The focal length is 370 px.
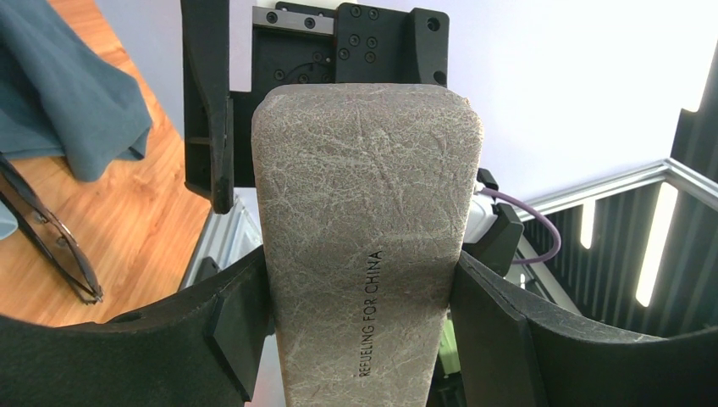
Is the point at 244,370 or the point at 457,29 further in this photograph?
the point at 457,29

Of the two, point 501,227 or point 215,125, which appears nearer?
point 215,125

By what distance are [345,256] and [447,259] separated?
3.4 centimetres

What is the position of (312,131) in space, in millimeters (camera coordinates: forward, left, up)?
(94, 14, 19)

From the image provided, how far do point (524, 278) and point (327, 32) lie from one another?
4675 mm

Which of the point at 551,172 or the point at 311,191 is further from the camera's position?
the point at 551,172

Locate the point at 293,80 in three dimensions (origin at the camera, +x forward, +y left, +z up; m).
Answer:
(0.206, 0.041, 0.072)

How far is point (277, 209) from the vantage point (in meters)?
0.10

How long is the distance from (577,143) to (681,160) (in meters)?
1.99

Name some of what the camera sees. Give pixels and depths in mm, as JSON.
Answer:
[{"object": "dark blue-grey cloth", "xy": [68, 93], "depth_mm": 323}, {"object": "grey oblong case", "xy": [368, 229], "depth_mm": 110}]

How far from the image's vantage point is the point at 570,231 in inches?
145.86

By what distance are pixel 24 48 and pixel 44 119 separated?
0.06 m

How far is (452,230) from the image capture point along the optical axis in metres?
0.11

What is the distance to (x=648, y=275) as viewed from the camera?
9.042ft

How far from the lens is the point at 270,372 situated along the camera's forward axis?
644 mm

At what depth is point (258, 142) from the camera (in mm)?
95

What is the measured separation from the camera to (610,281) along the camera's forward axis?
3.24 metres

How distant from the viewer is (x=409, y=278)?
0.12 meters
